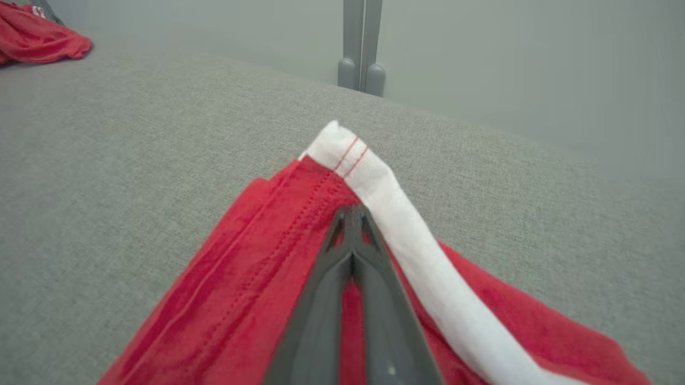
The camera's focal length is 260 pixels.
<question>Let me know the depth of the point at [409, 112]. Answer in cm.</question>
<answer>25</answer>
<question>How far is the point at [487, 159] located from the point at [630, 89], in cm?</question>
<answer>44</answer>
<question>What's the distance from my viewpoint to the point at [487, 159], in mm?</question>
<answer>206</answer>
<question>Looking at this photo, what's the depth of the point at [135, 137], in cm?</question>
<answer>20</answer>
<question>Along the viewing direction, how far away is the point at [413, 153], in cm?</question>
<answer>20</answer>
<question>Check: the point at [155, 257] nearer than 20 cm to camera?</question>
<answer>Yep</answer>
